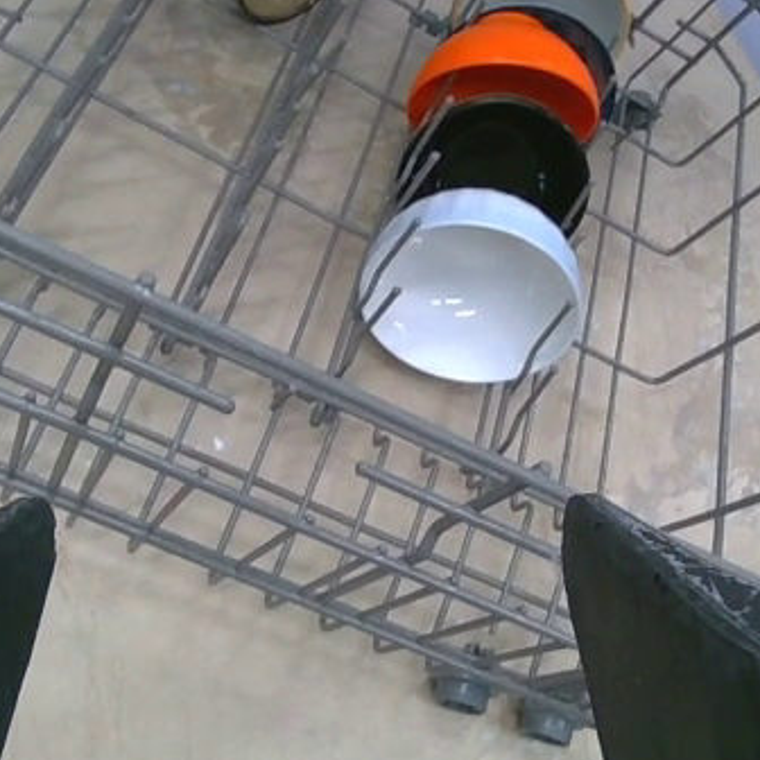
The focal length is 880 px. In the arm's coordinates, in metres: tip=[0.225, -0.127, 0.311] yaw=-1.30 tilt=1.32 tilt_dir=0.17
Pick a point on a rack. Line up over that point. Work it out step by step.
Rack: at (277, 460)
Going straight down, the gripper lands at: (88, 702)
Error right in the picture: about 0.082 m
Error up in the picture: about 0.127 m
Picture right, in the arm's axes = (cos(yaw), sin(yaw)) = (cos(-1.30), sin(-1.30)) = (0.267, -0.964)
Picture up, in the arm's axes = (-sin(yaw), cos(yaw)) = (0.964, 0.267)
Move = error right * picture right + error up * picture up = 0.082 * (0.267, -0.964) + 0.127 * (0.964, 0.267) = (0.144, -0.045) m
Target = tip + move = (0.225, -0.127) + (0.144, -0.045) = (0.369, -0.172) m
Length of the move = sqrt(0.144^2 + (-0.045)^2) = 0.151 m
Lined up before moving (within 0.02 m)? 0.151 >= 0.02, so no
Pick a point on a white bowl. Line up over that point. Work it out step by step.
White bowl: at (487, 270)
Going straight down, the gripper lands at: (88, 702)
Error right in the picture: about 0.174 m
Error up in the picture: about 0.224 m
Picture right, in the arm's axes = (cos(yaw), sin(yaw)) = (cos(-1.30), sin(-1.30)) = (0.267, -0.964)
Picture up, in the arm's axes = (-sin(yaw), cos(yaw)) = (0.964, 0.267)
Move = error right * picture right + error up * picture up = 0.174 * (0.267, -0.964) + 0.224 * (0.964, 0.267) = (0.262, -0.108) m
Target = tip + move = (0.225, -0.127) + (0.262, -0.108) = (0.487, -0.235) m
Length of the move = sqrt(0.262^2 + (-0.108)^2) = 0.283 m
Lined up before moving (within 0.02 m)? 0.283 >= 0.02, so no
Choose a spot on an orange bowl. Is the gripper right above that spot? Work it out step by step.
Orange bowl: at (507, 53)
Going straight down, the gripper lands at: (88, 702)
Error right in the picture: about 0.164 m
Error up in the picture: about 0.330 m
Picture right, in the arm's axes = (cos(yaw), sin(yaw)) = (cos(-1.30), sin(-1.30)) = (0.267, -0.964)
Picture up, in the arm's axes = (-sin(yaw), cos(yaw)) = (0.964, 0.267)
Move = error right * picture right + error up * picture up = 0.164 * (0.267, -0.964) + 0.330 * (0.964, 0.267) = (0.362, -0.070) m
Target = tip + move = (0.225, -0.127) + (0.362, -0.070) = (0.587, -0.197) m
Length of the move = sqrt(0.362^2 + (-0.070)^2) = 0.369 m
Lined up (within 0.02 m)? 0.369 >= 0.02, so no
